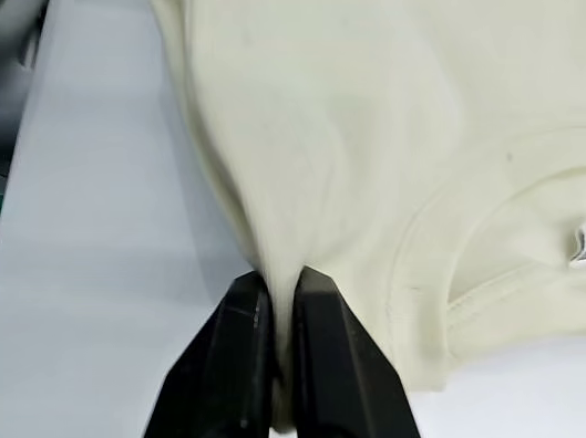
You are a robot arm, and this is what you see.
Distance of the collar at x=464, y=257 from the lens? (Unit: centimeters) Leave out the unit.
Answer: 11.6
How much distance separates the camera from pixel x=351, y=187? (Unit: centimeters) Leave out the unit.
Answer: 11.2
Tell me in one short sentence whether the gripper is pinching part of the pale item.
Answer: Yes, the gripper is pinching part of it.
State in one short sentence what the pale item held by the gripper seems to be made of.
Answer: It seems to be made of soft fabric.
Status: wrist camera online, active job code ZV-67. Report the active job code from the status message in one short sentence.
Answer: The active job code is ZV-67.
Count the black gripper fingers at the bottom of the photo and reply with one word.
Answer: Two
